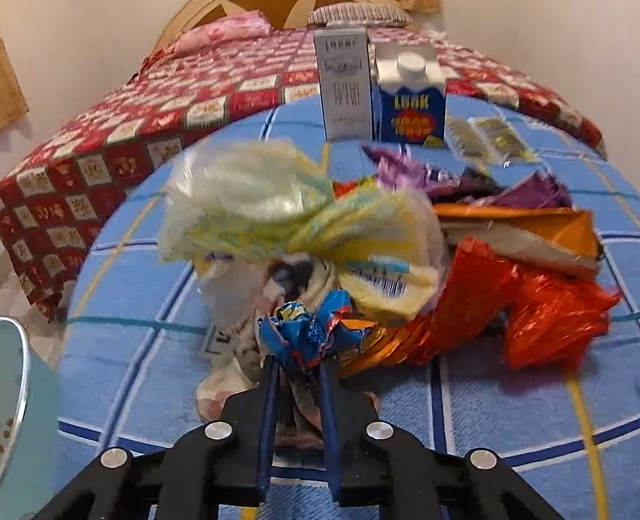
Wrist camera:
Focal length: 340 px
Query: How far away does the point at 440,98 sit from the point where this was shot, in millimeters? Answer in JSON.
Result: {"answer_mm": 314}
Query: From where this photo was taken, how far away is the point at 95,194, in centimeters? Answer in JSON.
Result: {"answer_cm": 67.3}
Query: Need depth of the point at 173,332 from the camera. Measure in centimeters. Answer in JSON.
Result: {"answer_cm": 18.1}
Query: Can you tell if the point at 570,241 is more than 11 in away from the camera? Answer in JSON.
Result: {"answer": false}
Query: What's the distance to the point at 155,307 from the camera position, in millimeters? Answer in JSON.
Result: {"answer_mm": 196}
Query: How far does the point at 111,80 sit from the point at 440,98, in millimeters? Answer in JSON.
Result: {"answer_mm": 2868}
